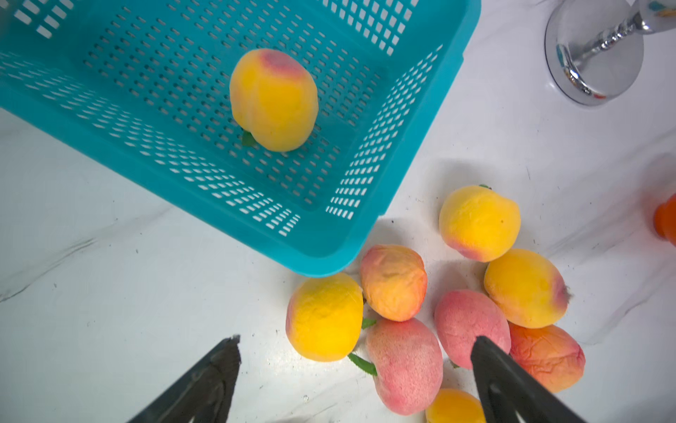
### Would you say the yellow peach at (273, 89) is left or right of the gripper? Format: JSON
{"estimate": "left"}

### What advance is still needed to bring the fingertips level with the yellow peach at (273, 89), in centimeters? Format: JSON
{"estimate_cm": 14.8}

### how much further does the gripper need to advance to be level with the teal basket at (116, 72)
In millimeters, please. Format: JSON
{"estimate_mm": 200}

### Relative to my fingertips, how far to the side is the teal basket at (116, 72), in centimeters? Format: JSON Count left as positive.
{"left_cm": 22.6}

